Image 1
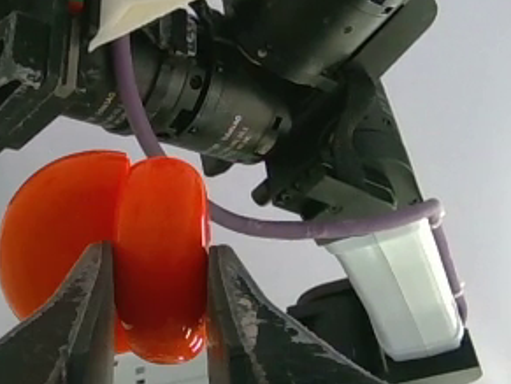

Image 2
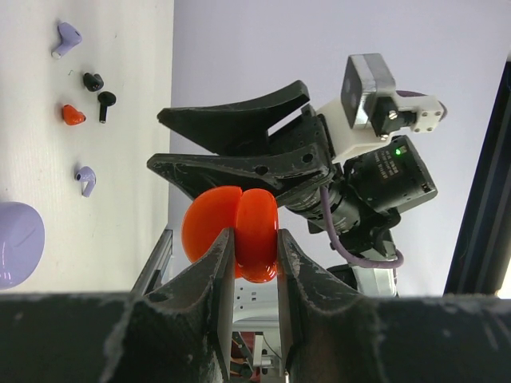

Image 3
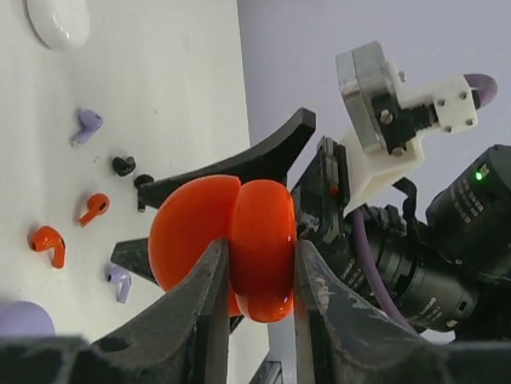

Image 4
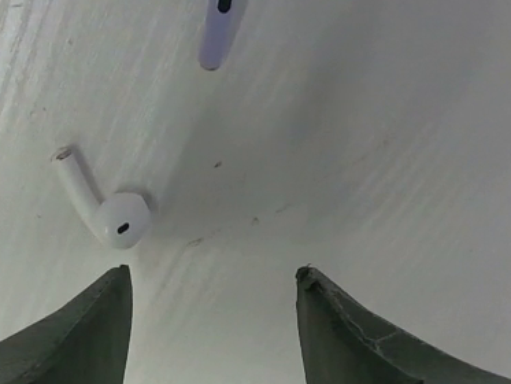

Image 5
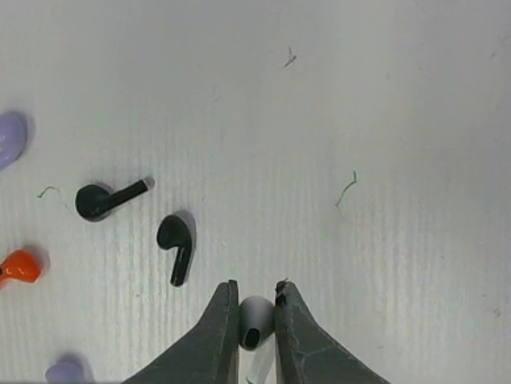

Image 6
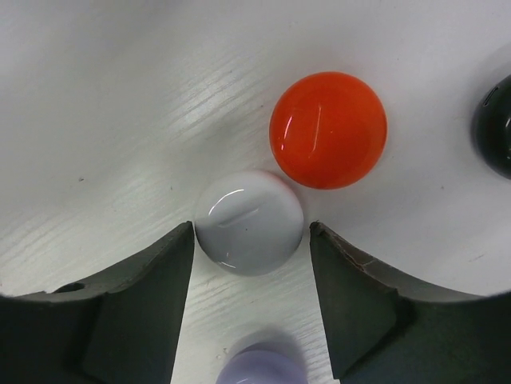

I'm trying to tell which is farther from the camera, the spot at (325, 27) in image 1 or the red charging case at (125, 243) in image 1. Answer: The spot at (325, 27) in image 1
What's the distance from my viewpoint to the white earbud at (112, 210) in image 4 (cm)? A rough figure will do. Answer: About 15cm
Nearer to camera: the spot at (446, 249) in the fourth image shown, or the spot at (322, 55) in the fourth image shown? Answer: The spot at (322, 55) in the fourth image shown
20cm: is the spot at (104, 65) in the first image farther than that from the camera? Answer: Yes
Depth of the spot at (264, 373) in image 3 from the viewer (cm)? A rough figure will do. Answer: About 81cm
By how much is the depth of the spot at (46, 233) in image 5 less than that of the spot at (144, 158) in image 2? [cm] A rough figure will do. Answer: 29cm
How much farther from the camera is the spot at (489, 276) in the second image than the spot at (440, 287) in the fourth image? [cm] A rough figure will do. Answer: 199cm
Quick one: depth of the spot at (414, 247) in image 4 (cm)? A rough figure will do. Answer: About 17cm
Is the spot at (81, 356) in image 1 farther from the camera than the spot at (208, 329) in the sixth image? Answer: No
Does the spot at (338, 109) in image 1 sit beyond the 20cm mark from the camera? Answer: Yes
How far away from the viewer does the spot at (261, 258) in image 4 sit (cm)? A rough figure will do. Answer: About 16cm
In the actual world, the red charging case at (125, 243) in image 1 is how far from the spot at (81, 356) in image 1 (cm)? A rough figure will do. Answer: About 5cm
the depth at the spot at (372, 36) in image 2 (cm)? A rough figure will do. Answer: About 82cm
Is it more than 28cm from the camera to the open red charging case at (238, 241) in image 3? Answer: No
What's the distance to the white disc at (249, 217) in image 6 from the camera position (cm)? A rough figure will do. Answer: About 14cm
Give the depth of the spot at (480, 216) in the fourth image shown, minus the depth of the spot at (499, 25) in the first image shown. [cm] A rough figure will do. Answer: -77cm
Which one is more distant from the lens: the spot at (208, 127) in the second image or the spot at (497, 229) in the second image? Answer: The spot at (497, 229) in the second image
